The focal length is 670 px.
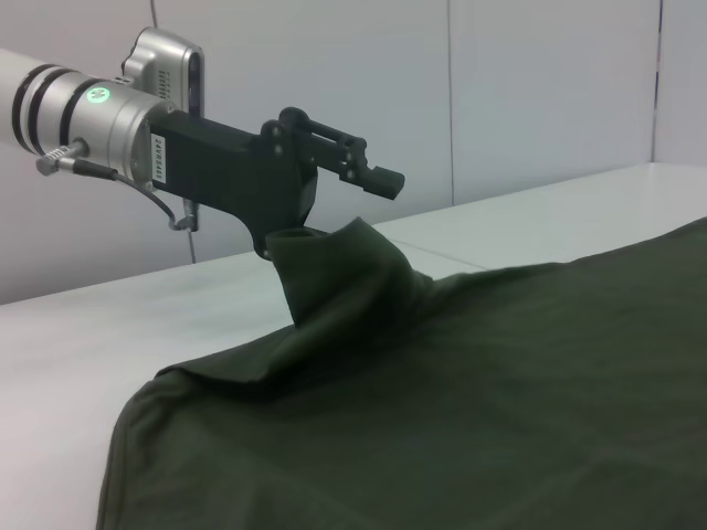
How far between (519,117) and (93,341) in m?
0.710

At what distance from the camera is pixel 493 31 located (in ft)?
3.163

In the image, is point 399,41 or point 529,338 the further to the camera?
point 399,41

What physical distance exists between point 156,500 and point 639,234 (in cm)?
60.8

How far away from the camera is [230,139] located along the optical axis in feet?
1.530

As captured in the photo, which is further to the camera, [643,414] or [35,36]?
[35,36]

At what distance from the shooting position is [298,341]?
1.573 feet

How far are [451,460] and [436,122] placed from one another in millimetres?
680

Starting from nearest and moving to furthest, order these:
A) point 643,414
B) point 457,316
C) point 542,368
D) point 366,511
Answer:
point 366,511, point 643,414, point 542,368, point 457,316

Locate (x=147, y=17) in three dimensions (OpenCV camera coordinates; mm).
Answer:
(-239, -280, 759)

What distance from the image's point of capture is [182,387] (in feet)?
1.465

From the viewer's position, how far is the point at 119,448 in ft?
1.295

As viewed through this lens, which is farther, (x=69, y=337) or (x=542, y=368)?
(x=69, y=337)

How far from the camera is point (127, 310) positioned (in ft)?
2.122

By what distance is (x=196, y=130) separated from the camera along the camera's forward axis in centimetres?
46.7

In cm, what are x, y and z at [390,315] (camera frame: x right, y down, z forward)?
(2.4, 3.8, 52.0)

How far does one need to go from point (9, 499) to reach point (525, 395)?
30.1 cm

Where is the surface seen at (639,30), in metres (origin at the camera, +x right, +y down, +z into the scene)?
(0.443, -0.375, 1.073)

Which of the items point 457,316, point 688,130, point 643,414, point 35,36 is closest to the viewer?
point 643,414

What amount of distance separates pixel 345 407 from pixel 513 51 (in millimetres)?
735

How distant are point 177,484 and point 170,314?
0.941 ft

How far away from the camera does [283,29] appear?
2.725 feet

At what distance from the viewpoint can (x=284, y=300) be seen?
0.637m
